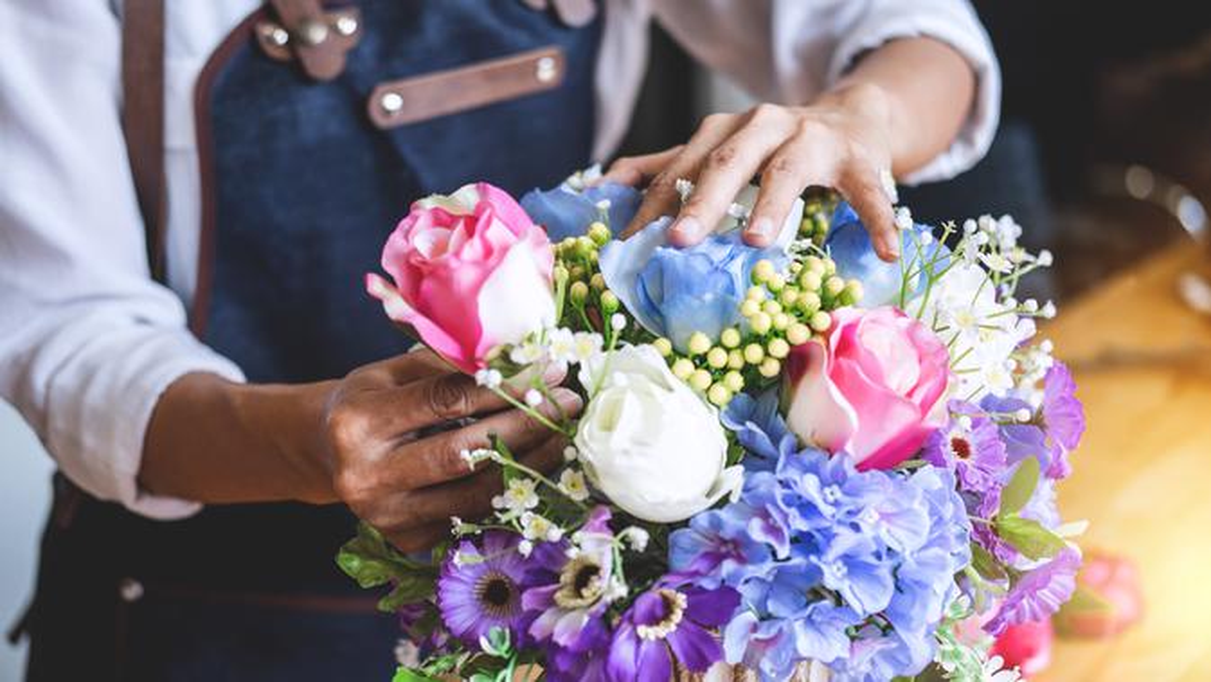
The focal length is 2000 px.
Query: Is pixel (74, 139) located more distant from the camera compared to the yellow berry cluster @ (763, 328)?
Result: Yep.
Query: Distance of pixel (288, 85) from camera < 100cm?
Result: Nope.
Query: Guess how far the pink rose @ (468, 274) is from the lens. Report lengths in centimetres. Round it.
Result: 95cm, roughly.
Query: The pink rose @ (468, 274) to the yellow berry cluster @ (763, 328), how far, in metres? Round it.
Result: Around 0.14m, point to point.
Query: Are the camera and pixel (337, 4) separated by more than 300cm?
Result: Nope.
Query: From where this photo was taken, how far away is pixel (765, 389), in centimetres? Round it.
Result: Around 101cm.
